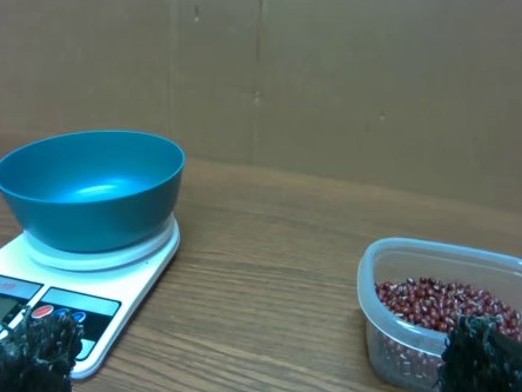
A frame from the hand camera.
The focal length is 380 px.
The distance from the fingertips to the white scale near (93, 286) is 0.28 m.
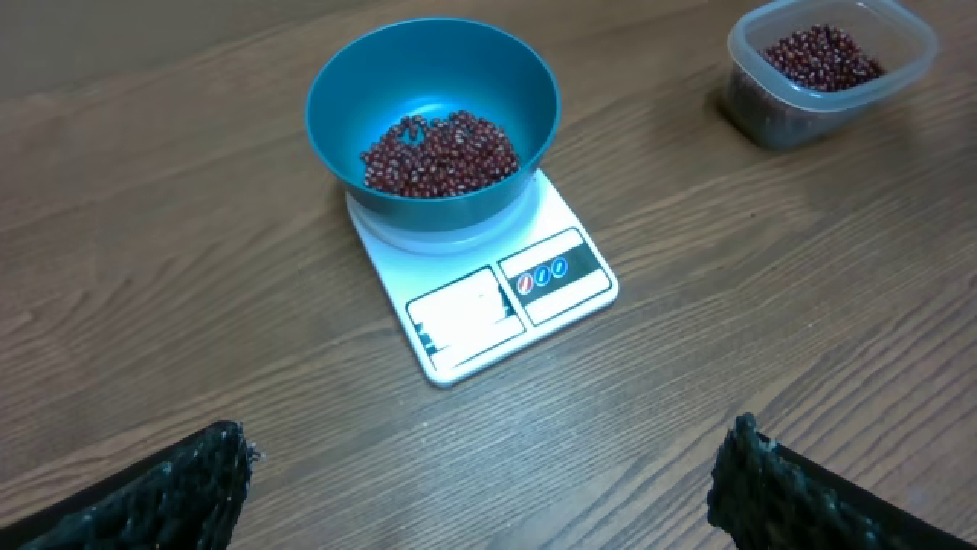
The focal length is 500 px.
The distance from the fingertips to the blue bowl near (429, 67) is 0.36 m.
